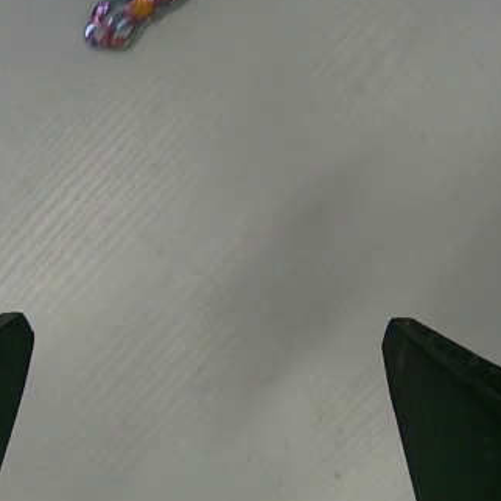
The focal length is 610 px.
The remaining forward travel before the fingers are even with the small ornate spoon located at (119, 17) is 0.146 metres.
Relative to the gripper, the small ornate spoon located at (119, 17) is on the left.
